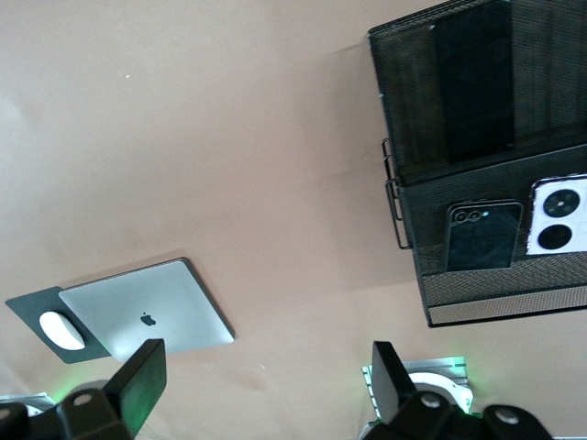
Estimate how far from the lens the long black slab at (472, 81) is. Measure in m. 0.378 meters.
If I'm looking through this camera, how far away is the lilac phone at (558, 214), in m? 0.352 meters.
To grasp the small black phone at (482, 236), what opening width is needed, in m? 0.071 meters.
Work out how far the small black phone at (482, 236) is from the camera's viewpoint. Measure in m. 0.372 meters.
